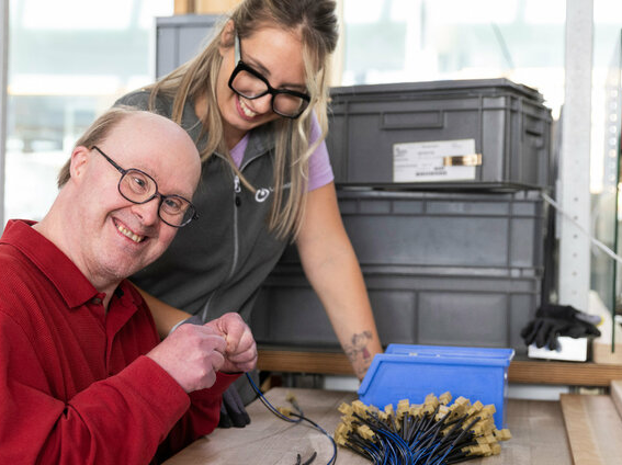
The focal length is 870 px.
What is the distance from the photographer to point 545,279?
2311 mm

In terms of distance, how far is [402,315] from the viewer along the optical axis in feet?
6.76

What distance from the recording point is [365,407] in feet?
4.35

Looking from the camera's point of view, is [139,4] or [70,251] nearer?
[70,251]

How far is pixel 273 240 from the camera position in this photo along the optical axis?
174 cm

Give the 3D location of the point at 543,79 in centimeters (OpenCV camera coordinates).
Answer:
(124, -82, 470)

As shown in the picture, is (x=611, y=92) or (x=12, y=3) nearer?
(x=611, y=92)

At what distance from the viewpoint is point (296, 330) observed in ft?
6.92

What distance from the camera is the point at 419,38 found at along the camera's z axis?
4.46m

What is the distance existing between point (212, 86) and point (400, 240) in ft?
2.29

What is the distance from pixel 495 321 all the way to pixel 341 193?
0.47m

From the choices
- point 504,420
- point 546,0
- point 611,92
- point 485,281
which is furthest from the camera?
point 546,0

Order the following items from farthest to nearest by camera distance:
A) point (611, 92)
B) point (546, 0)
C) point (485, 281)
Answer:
1. point (546, 0)
2. point (611, 92)
3. point (485, 281)

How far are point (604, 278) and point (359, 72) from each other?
8.21ft

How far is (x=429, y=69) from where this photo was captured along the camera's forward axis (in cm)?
444

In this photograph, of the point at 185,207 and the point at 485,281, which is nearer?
the point at 185,207

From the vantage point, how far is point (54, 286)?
1100 millimetres

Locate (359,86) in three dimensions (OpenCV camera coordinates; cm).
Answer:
(12, -35, 211)

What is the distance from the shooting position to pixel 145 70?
16.7 feet

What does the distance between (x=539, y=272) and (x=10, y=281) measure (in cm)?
135

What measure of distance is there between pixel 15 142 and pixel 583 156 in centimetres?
392

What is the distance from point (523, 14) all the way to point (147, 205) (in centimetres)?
412

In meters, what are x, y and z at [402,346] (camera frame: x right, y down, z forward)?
(0.16, 0.21, 1.59)
